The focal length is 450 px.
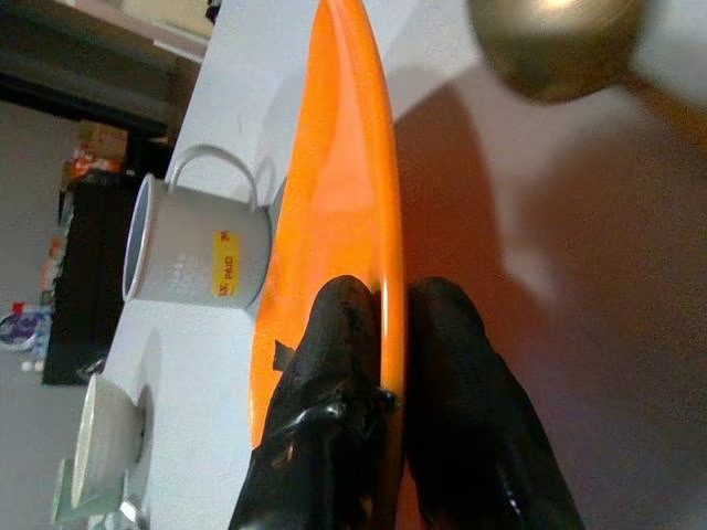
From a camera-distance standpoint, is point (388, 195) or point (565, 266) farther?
point (565, 266)

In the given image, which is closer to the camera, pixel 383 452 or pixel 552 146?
pixel 383 452

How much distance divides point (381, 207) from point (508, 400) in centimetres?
3.5

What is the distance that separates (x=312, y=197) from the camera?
0.21 metres

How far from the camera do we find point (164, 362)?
0.48 m

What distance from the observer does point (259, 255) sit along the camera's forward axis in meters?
0.29

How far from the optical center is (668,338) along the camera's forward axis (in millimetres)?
87

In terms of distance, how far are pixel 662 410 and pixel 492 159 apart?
0.253ft

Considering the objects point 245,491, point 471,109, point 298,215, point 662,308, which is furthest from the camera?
point 298,215

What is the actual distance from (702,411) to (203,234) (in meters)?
0.25

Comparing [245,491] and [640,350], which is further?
[640,350]

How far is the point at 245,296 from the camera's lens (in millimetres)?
288

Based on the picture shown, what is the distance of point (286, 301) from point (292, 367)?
6.29 inches

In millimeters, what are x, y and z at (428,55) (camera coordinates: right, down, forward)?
(29, -79, 171)

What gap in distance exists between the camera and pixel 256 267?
0.28m

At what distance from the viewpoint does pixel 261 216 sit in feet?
0.98

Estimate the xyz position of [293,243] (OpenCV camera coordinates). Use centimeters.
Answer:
(-3.0, -0.9, 22.4)

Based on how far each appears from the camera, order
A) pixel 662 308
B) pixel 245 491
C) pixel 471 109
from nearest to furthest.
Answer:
pixel 245 491, pixel 662 308, pixel 471 109

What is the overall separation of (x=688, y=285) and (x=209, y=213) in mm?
249

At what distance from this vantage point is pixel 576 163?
107 mm

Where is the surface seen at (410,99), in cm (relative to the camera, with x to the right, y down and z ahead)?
(2.3, -6.5, 17.8)

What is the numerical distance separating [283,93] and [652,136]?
0.27 metres

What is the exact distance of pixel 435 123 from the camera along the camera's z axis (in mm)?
160
